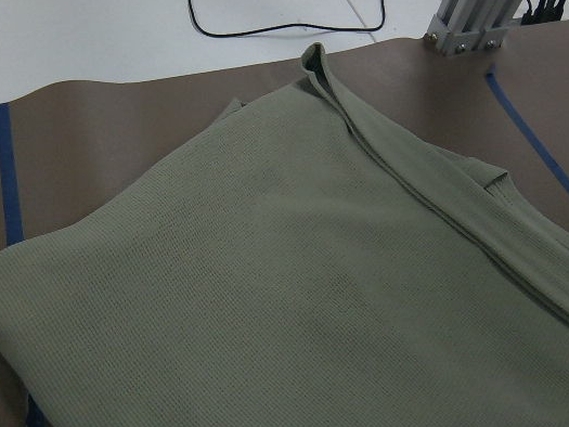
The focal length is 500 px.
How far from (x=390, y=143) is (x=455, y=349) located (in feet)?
0.545

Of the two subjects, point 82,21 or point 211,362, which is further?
point 82,21

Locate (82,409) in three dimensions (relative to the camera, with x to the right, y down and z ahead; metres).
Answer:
(-0.107, 0.104, 0.264)

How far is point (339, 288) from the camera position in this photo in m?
0.322

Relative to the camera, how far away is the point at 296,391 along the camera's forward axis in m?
0.282

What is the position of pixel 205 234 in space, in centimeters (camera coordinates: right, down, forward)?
(-5.2, 1.4, 33.4)

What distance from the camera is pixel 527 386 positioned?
298mm

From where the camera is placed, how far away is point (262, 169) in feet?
1.213

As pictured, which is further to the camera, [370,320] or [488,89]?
[488,89]

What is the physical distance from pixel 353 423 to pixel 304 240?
11.9 centimetres

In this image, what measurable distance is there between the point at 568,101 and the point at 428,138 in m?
0.150

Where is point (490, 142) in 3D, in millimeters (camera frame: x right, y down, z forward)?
(167, -58, 413)

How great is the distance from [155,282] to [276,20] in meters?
0.447

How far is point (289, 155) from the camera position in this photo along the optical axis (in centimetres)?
38.1

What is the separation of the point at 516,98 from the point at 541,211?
12.2cm

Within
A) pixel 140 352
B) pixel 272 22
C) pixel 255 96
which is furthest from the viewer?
pixel 272 22

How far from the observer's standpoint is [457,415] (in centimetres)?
28.5

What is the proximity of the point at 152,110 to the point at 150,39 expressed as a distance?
0.244 meters

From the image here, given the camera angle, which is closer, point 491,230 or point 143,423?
point 143,423

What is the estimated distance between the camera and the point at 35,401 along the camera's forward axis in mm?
263

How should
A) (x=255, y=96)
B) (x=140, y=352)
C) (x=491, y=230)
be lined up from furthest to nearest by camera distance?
(x=255, y=96), (x=491, y=230), (x=140, y=352)

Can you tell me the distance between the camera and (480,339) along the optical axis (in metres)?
0.313

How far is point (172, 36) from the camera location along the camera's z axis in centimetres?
60.2
